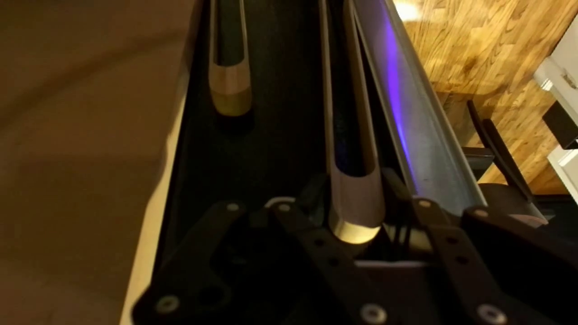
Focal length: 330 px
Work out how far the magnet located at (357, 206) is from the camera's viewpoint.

Around 15 centimetres.

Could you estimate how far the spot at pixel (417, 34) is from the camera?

About 173 centimetres.

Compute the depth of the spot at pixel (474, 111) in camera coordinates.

Roughly 201 centimetres.

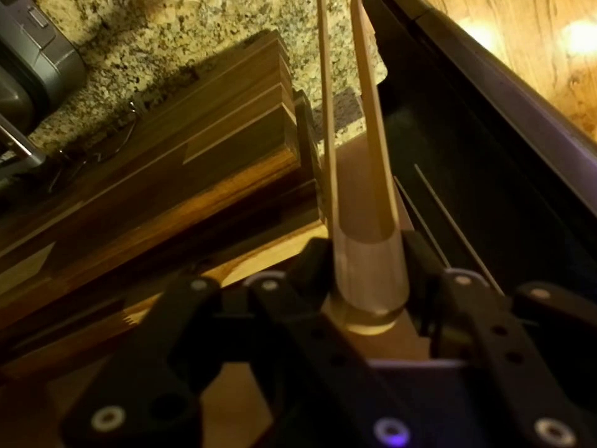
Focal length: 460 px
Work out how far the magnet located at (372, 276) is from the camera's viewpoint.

Around 15 centimetres.

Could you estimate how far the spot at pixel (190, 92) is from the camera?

About 61 centimetres.

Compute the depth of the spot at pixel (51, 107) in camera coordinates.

Roughly 58 centimetres.

